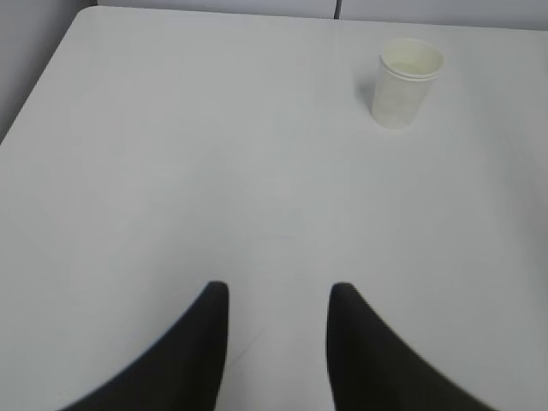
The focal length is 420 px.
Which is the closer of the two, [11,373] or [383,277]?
[11,373]

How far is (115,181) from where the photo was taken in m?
0.443

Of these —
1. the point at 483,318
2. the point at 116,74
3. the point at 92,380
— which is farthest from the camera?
the point at 116,74

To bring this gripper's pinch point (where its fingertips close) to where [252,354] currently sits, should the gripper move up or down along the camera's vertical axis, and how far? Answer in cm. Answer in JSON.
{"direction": "down", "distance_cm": 9.7}

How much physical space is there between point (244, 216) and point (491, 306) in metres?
0.237

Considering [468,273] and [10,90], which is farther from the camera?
[10,90]

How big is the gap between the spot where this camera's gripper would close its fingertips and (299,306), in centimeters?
25.2

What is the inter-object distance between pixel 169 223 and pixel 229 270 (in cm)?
7.9

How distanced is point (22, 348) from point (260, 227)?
219mm

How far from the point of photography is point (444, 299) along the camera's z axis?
1.221 feet

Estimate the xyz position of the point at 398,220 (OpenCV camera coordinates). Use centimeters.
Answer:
(12.6, 2.9, 42.6)

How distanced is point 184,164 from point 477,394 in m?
0.342

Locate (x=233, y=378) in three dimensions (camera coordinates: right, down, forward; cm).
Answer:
(-3.1, 14.3, 32.4)

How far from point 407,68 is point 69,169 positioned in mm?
395

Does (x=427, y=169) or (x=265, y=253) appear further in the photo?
(x=427, y=169)

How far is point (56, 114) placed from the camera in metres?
0.507

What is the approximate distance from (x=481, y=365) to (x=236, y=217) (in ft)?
0.806

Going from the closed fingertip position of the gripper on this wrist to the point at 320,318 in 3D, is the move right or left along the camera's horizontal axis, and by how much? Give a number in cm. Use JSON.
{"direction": "right", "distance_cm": 3.7}

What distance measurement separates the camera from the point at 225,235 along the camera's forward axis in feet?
1.335

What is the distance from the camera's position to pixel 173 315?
354 mm

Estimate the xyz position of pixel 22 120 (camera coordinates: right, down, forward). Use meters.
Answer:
(-0.294, -0.083, 0.498)

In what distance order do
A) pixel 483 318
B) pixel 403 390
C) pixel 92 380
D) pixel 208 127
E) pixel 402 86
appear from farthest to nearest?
pixel 208 127
pixel 402 86
pixel 483 318
pixel 92 380
pixel 403 390

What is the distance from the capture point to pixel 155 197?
1.420 feet

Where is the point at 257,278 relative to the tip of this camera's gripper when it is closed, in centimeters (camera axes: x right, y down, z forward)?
(-1.7, 4.6, 25.7)

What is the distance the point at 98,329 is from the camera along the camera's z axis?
344mm

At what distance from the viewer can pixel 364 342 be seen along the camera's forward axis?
8.7cm

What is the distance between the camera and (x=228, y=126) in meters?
0.506
